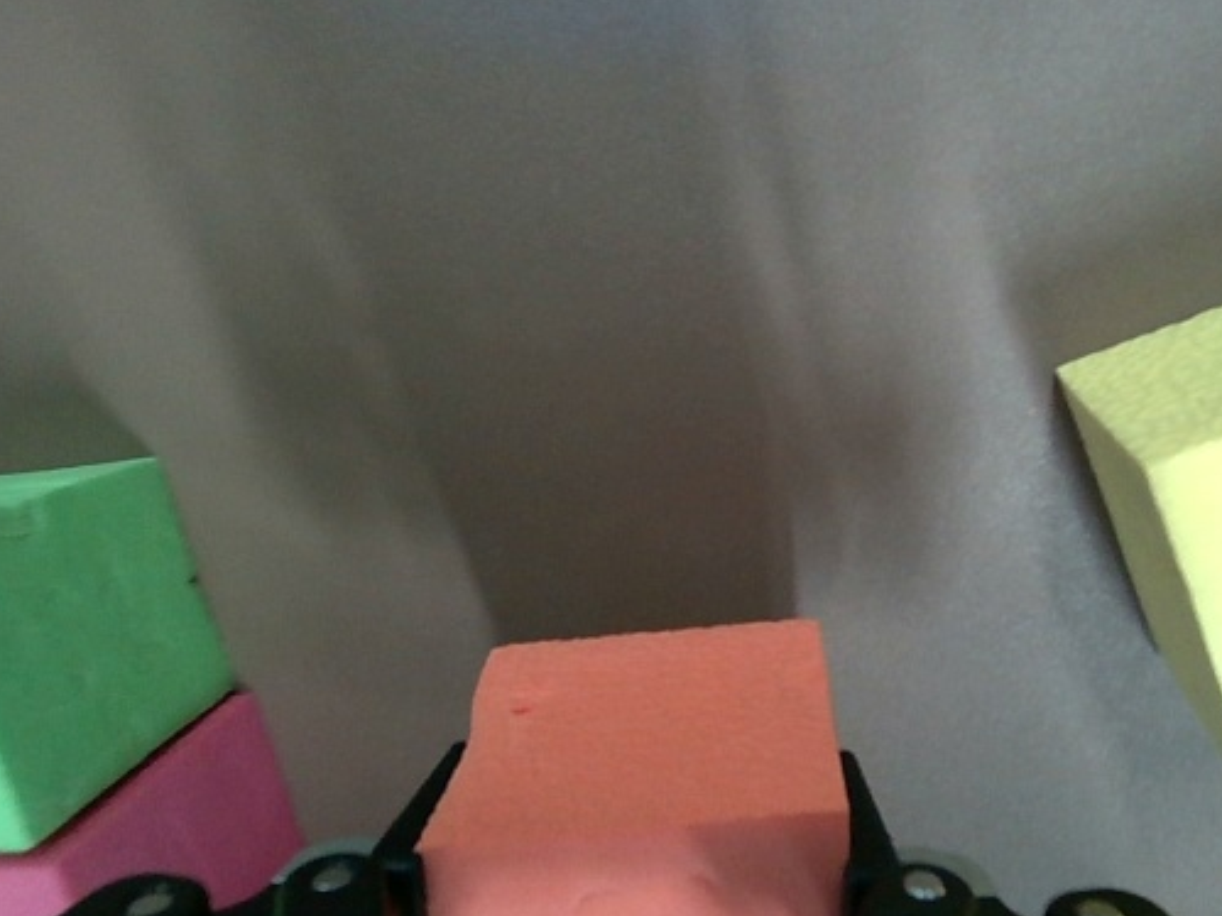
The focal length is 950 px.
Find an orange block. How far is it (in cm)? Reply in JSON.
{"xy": [633, 848], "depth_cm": 12.1}
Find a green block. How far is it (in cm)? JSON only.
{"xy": [72, 645], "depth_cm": 18.1}
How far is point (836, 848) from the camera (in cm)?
12.3
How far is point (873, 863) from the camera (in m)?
0.122
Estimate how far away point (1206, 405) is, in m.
0.126
